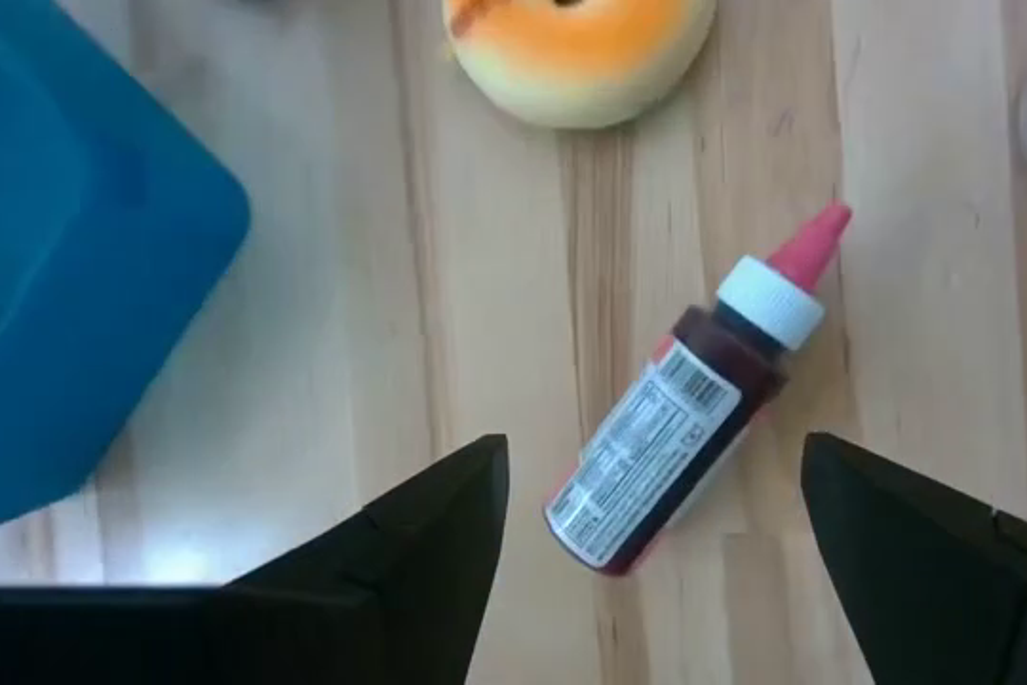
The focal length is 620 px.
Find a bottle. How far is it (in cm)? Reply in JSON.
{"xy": [676, 425], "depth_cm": 15.2}
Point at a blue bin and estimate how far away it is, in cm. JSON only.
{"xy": [116, 202], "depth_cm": 17.8}
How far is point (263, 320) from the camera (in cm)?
22.5
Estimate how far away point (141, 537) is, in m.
0.245
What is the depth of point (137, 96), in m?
0.218
